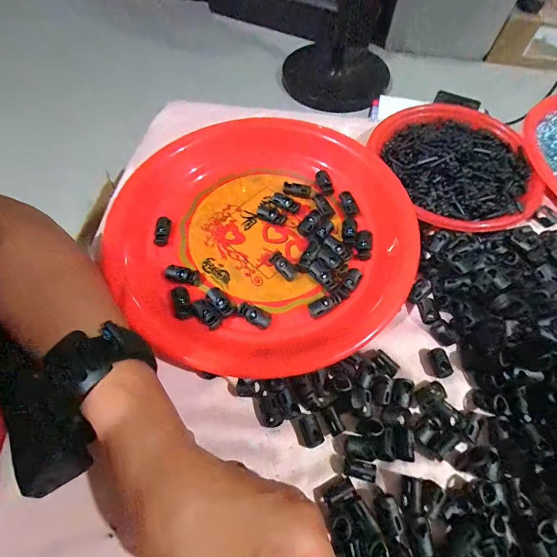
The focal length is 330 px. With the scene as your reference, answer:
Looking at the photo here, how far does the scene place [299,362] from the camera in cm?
23.2

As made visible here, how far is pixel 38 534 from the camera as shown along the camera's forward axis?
0.195 metres

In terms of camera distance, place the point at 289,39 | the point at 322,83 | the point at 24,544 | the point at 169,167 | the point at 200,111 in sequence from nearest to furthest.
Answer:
the point at 24,544
the point at 169,167
the point at 200,111
the point at 289,39
the point at 322,83

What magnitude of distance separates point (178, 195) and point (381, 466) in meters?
0.282

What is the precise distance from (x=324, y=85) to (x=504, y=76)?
68.3 cm

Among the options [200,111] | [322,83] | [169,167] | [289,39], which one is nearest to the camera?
[169,167]

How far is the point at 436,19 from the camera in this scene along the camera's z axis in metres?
1.170

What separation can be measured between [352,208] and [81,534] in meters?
0.311

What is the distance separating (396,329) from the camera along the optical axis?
0.258 metres

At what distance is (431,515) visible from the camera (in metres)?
0.195

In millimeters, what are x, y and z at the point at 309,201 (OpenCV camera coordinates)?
(30, -74, 310)

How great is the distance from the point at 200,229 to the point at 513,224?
11.00 inches

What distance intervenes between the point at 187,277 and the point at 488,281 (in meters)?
0.236

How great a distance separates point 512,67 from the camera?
121.5cm

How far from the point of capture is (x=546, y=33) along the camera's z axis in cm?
111.5

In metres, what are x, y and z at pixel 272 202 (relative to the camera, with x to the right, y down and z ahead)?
(-0.006, -0.072, 0.308)

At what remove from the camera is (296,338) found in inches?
9.96

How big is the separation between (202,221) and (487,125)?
310 millimetres

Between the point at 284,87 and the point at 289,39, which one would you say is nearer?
the point at 289,39

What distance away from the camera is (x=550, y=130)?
0.331 m

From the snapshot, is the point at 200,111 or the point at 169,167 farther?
the point at 200,111

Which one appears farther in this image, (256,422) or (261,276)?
(261,276)

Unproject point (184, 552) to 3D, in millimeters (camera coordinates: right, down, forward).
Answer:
(-39, 113, 134)
